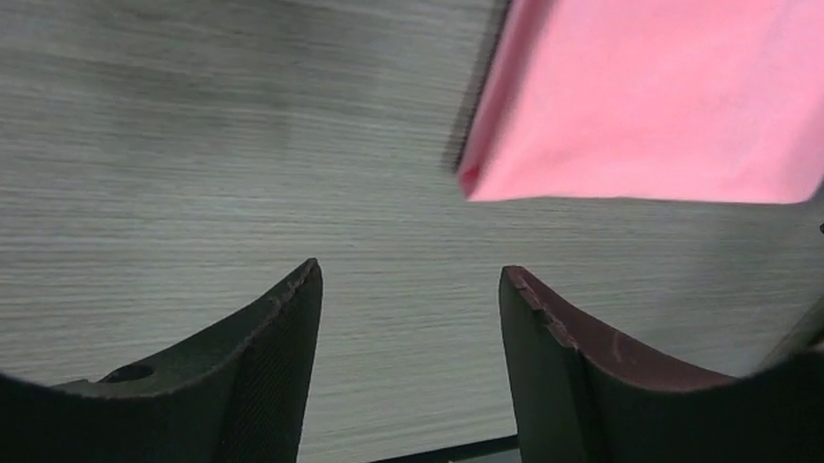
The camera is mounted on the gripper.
Operator: Quick one: lateral offset from the jaws to the pink cloth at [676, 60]? Measure in centimetres.
Robot: Right by 10.0 centimeters.
Operator: How much further along its pointing direction must the tool tip go to reach the level of the pink cloth? Measure in centimetres.
Robot: 9.0 centimeters.
